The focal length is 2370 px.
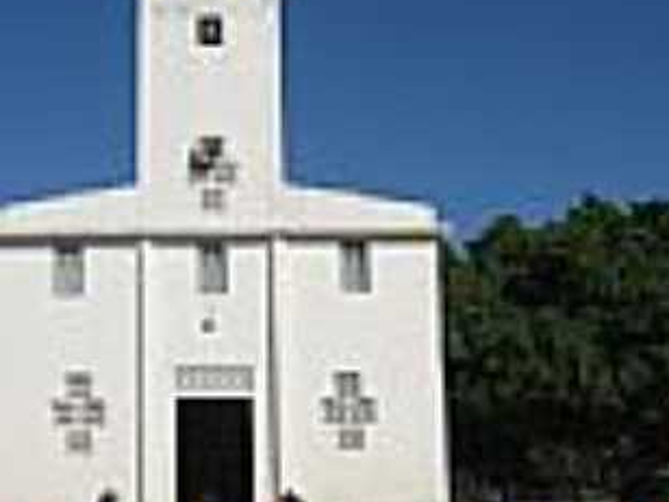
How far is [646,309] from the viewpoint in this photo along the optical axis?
2422 inches

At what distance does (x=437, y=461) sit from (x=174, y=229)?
641 centimetres

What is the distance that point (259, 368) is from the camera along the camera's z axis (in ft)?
141

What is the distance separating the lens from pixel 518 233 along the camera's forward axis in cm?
6688

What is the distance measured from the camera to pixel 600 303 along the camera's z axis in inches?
2464

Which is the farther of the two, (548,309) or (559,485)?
(559,485)

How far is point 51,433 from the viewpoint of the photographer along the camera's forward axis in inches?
1673

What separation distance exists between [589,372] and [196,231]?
66.0 ft

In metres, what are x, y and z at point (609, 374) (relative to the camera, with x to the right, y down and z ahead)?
(7.11, 3.20, 61.20)

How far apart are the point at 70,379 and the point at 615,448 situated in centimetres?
2635

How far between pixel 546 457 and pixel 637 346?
10.9 metres

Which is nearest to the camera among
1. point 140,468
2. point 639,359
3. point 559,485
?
point 140,468

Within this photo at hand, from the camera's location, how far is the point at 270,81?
143ft

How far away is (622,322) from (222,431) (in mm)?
21111

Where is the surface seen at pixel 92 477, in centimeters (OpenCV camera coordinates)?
(-433, 404, 4226)

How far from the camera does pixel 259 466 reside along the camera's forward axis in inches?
1676

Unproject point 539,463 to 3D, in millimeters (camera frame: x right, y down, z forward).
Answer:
(6269, 6501, 72218)

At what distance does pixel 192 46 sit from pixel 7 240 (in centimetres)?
494

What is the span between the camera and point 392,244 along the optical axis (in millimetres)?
43282

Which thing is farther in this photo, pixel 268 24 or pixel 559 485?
pixel 559 485

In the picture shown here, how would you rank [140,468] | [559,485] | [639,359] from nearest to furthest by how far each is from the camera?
[140,468] < [639,359] < [559,485]

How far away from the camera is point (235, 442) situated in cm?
4317

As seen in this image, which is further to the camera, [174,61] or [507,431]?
[507,431]
